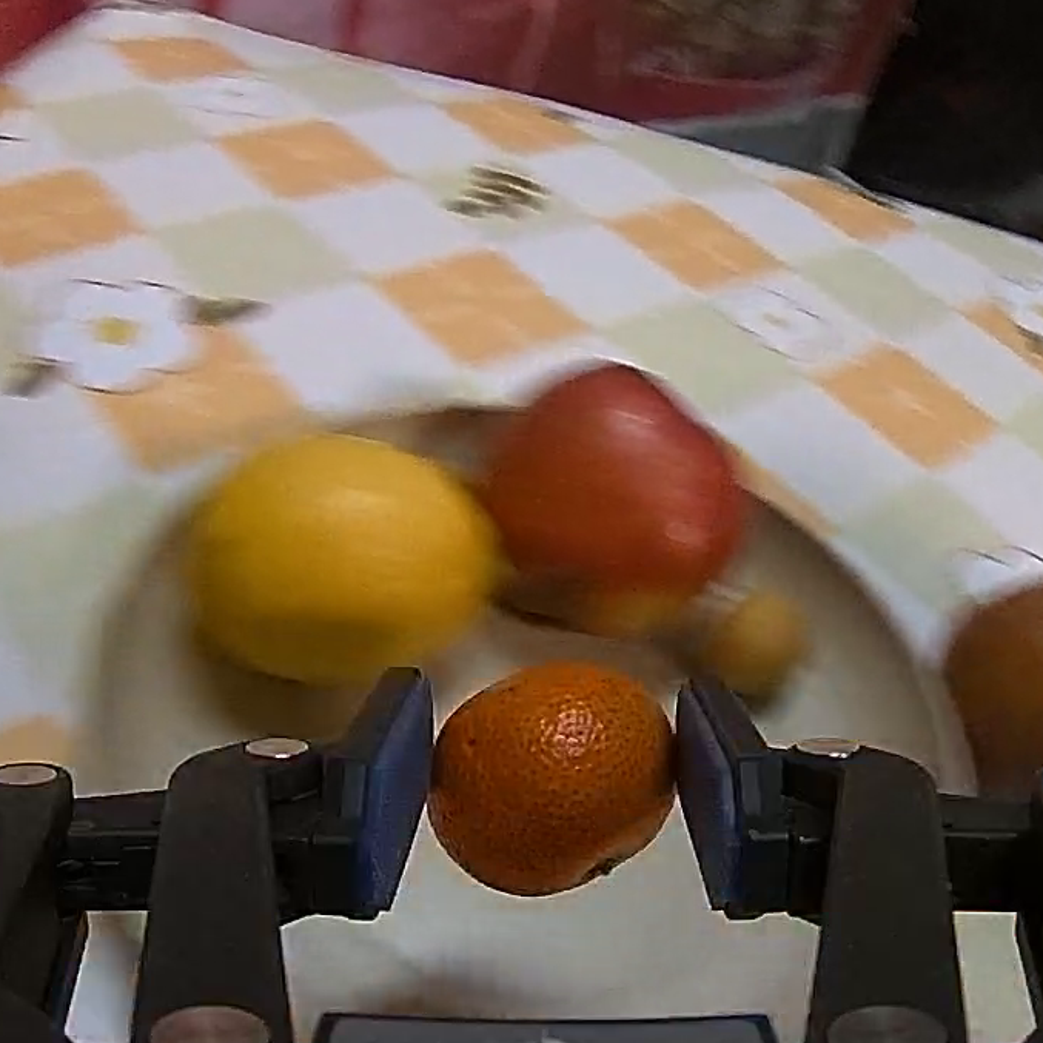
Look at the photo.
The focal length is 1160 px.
A gripper closing on the lemon seen at x=342, y=555 needs an opening of about 6.6 cm.
The distance between the lens and the plate seen at x=633, y=945 is 22.3 cm.
In the real scene, the exercise bike seen at x=1002, y=117 and the apple seen at x=617, y=506 are separated by 133.9 cm, point to point.
The span of the apple seen at x=617, y=506 from edge to edge is 5.9 cm.
